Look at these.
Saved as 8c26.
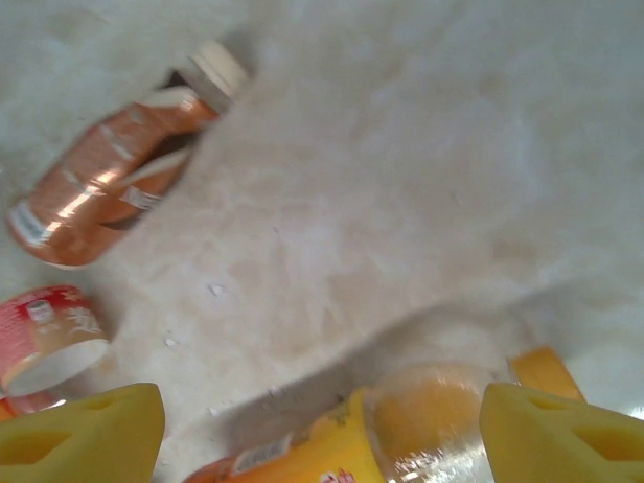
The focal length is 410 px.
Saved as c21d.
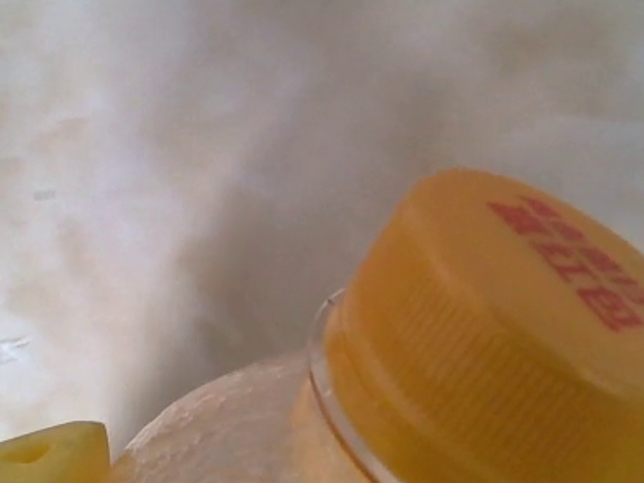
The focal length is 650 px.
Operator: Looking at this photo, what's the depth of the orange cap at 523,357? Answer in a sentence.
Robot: I'd estimate 2 inches.
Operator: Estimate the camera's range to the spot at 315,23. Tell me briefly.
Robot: Somewhere near 5 inches.
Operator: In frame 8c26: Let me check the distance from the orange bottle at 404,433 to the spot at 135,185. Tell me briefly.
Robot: Around 8 inches, point to point.
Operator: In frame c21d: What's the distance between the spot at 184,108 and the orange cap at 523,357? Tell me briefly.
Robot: Roughly 4 inches in a straight line.
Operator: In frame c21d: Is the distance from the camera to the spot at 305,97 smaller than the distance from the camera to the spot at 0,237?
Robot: yep
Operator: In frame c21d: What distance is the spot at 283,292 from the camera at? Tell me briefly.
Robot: Close to 6 inches.
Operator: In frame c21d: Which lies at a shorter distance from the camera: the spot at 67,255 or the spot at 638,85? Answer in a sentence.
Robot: It's the spot at 638,85.
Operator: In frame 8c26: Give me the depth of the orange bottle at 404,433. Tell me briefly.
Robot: Roughly 7 inches from the viewpoint.
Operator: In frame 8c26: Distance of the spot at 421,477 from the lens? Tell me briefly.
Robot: Somewhere near 6 inches.
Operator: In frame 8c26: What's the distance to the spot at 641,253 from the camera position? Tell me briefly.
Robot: 7 inches.
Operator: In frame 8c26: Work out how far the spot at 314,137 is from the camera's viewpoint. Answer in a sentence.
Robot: It's roughly 9 inches from the lens.
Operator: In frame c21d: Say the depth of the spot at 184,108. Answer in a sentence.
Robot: Its depth is about 6 inches.
